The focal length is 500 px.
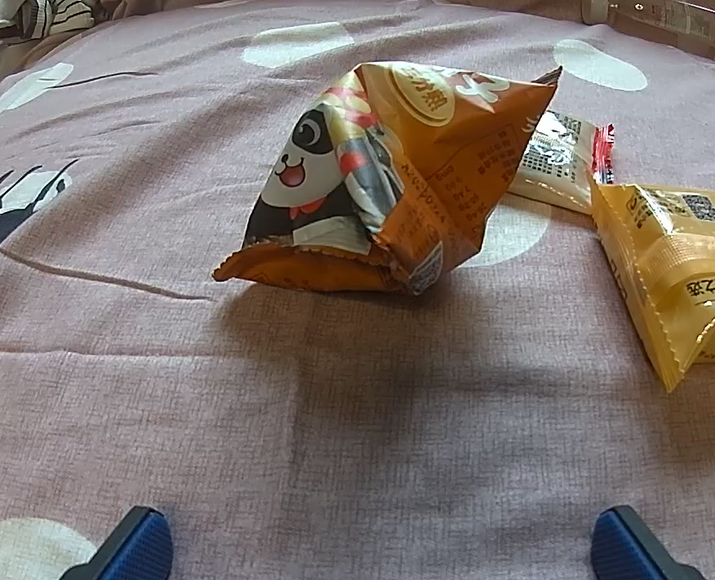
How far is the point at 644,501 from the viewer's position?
0.100m

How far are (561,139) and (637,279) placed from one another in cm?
8.8

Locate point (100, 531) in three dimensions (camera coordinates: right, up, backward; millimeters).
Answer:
(-63, -55, -99)

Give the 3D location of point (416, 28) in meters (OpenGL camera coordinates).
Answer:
(0.037, 0.181, -0.308)

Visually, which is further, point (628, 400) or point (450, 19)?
point (450, 19)

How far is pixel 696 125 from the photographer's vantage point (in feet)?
0.780

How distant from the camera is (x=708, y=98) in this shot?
27.4 cm

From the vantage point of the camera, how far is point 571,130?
20.0 centimetres

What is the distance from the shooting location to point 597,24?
0.356 m

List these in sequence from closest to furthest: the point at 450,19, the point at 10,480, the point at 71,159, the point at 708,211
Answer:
1. the point at 10,480
2. the point at 708,211
3. the point at 71,159
4. the point at 450,19

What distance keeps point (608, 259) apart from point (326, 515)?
121mm

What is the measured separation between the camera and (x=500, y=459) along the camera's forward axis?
111 mm

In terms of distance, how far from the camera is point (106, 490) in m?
0.106

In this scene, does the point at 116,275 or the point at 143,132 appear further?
the point at 143,132

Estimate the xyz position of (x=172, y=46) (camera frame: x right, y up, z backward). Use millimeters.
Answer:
(-130, 176, -308)

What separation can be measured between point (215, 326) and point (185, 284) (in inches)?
0.86

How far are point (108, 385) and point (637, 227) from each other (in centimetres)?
16.2

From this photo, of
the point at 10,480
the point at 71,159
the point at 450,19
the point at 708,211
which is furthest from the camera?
the point at 450,19

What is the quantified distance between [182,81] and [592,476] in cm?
27.6

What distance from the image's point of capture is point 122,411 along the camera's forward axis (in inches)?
4.80

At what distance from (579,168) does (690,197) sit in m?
0.050

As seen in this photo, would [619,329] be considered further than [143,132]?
No

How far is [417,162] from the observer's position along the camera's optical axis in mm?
128
